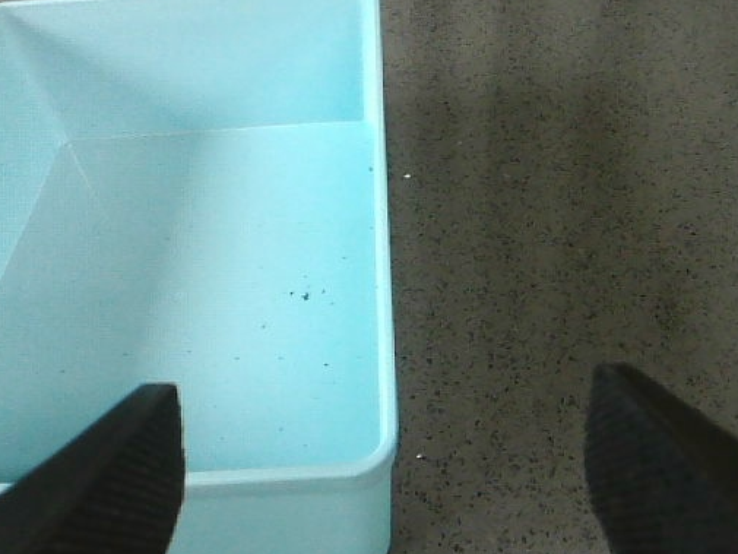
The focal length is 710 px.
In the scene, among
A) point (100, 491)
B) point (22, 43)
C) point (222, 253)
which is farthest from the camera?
point (22, 43)

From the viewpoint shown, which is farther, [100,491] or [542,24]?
[542,24]

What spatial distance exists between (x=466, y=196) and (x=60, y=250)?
0.246 m

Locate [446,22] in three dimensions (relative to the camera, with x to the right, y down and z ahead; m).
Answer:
(0.064, -0.209, 0.578)

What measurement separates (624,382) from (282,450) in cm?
25.7

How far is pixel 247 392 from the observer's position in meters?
0.359

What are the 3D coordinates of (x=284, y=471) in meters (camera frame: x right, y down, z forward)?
(-0.025, 0.058, 0.220)

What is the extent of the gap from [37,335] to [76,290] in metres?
0.033

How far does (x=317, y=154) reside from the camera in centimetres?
47.6

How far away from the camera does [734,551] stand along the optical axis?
7.3 centimetres

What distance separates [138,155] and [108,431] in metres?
0.429

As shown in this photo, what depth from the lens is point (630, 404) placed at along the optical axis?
0.313ft

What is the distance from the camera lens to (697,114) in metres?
0.468

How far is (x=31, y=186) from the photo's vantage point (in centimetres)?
46.4

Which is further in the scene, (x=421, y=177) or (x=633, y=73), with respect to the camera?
(x=633, y=73)

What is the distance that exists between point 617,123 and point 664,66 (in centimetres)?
7.9

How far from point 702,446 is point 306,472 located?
0.152 meters

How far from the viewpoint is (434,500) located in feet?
1.035

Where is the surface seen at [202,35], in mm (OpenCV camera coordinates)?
(-105, -152, 451)

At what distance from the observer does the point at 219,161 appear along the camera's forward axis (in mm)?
481

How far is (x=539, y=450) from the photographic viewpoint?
0.325m

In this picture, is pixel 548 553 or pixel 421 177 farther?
pixel 421 177

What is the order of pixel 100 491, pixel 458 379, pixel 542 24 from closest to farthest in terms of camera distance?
1. pixel 100 491
2. pixel 458 379
3. pixel 542 24
